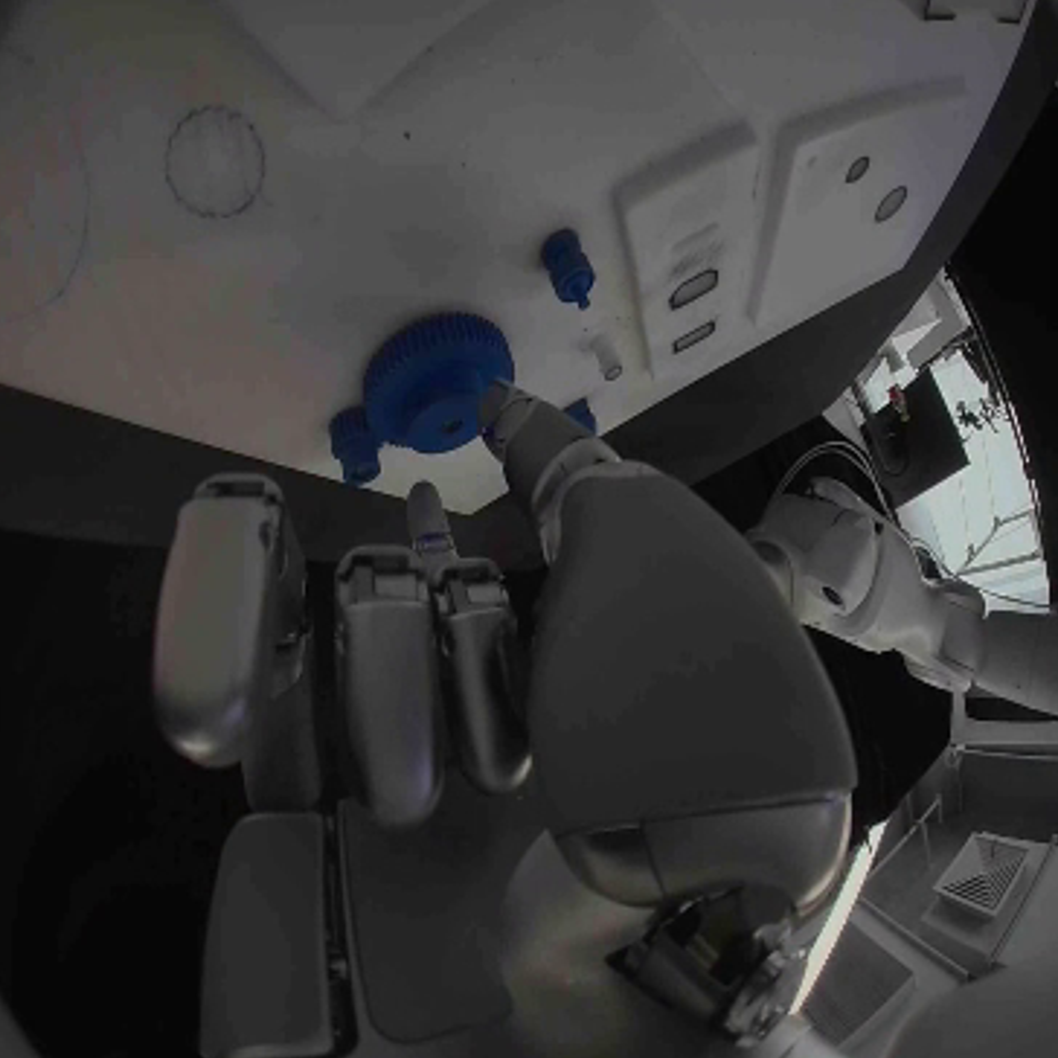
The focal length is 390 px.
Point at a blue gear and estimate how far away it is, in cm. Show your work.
Position in the image: (443, 376)
Edge pixels: (437, 315), (437, 451)
Size in the image = 451 - 315 = 136 px
Actual size ≈ 4.8 cm
Distance = focal length · actual size / size in the image = 390 · 4.8 / 136 = 13.8 cm
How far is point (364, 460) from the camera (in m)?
0.150
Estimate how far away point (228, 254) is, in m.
0.073
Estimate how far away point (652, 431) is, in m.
0.318
